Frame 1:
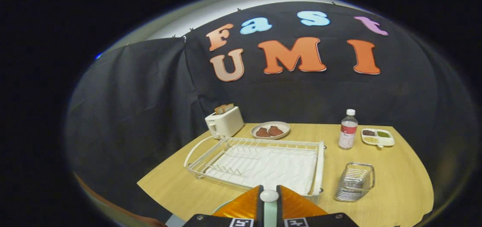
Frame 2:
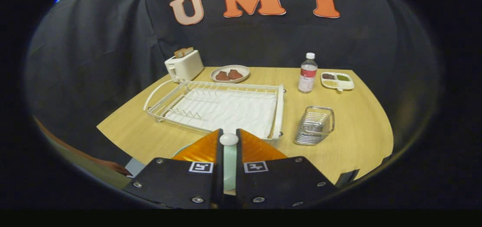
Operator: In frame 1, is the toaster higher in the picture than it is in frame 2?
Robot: no
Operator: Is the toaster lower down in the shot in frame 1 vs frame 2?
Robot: yes
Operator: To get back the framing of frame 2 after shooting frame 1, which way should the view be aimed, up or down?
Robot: down
